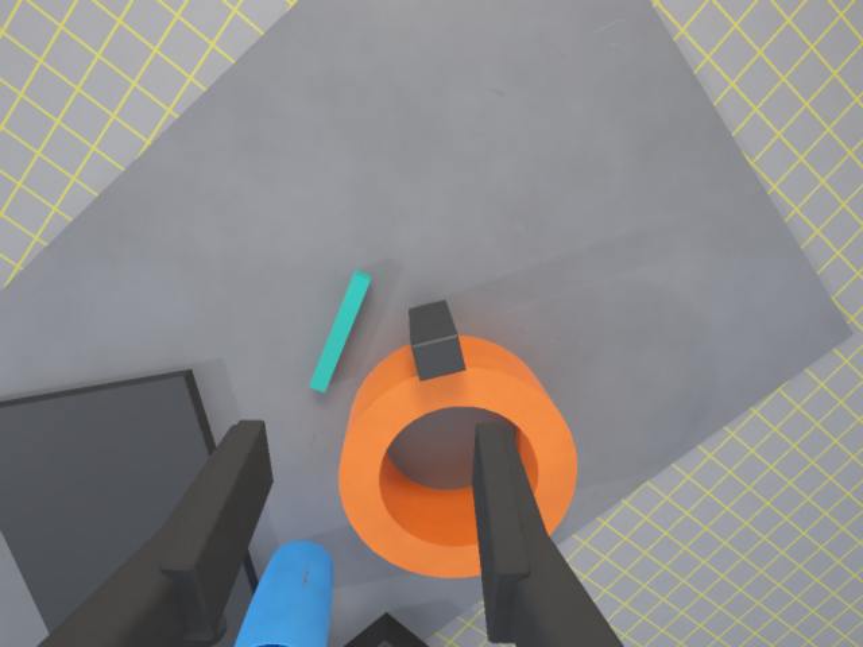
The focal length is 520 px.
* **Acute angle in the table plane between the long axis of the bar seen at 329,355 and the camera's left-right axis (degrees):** 67
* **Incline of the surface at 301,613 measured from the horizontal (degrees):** 89
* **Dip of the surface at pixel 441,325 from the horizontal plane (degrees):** 90
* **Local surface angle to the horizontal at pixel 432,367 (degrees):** 0
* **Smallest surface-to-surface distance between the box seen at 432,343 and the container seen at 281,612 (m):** 0.138
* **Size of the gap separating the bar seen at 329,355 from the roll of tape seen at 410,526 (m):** 0.016
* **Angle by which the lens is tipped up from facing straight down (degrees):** 16
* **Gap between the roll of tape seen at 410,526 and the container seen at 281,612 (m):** 0.046
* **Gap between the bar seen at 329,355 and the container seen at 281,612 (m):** 0.099
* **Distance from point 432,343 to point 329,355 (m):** 0.076
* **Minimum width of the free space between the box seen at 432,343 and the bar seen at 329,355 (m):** 0.024
